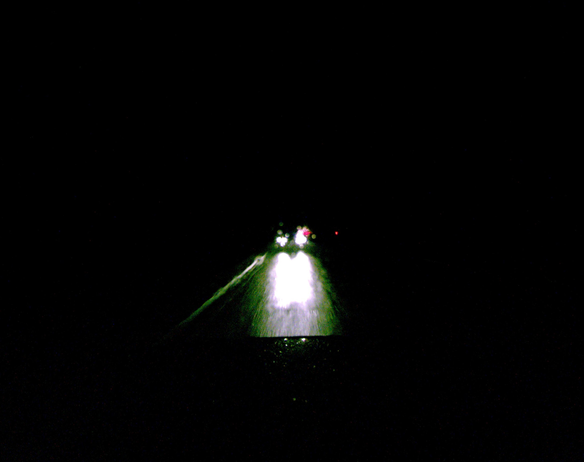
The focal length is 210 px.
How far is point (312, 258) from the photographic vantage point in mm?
12058

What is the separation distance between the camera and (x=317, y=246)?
20.7 meters

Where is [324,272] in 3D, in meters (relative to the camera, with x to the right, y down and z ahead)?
(1.25, 1.53, 8.13)

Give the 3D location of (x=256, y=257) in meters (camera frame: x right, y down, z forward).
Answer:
(-2.24, 1.46, 12.61)

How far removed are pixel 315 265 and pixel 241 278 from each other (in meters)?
3.82

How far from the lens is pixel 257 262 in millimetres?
10470

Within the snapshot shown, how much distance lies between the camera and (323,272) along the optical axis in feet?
26.6

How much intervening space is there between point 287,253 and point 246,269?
6761 millimetres

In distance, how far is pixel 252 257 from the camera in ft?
41.3

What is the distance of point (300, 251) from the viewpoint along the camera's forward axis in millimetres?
17336

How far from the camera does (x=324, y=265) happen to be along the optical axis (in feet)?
31.5

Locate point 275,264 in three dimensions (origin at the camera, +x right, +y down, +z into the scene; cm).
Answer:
(-91, 159, 1043)

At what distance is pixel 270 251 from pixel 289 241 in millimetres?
2058

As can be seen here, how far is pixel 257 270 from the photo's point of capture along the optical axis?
8.99 m

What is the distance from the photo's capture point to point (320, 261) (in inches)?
429
